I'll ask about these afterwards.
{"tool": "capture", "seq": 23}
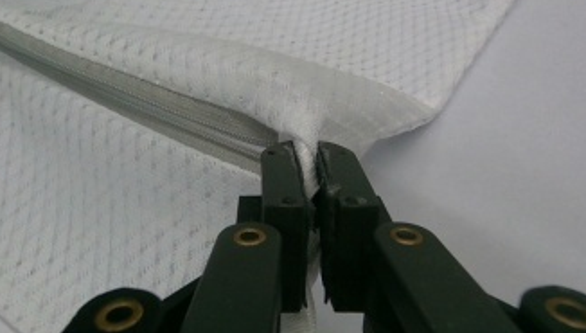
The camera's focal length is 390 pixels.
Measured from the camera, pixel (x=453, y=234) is 146 millimetres away.
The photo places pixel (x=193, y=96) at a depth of 147 millimetres.
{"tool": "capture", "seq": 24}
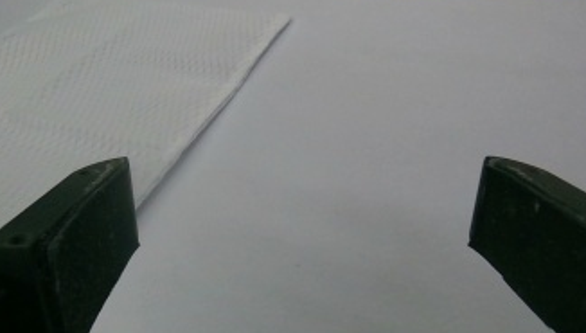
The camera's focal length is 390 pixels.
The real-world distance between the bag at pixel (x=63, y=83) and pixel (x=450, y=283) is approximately 313 millimetres.
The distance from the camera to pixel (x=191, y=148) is 236 millimetres.
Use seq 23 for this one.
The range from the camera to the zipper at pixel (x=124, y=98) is 163 millimetres.
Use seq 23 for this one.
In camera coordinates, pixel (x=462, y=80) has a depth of 187 millimetres.
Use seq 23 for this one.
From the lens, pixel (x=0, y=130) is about 172 millimetres away.
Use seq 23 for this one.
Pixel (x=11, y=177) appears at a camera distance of 167 millimetres.
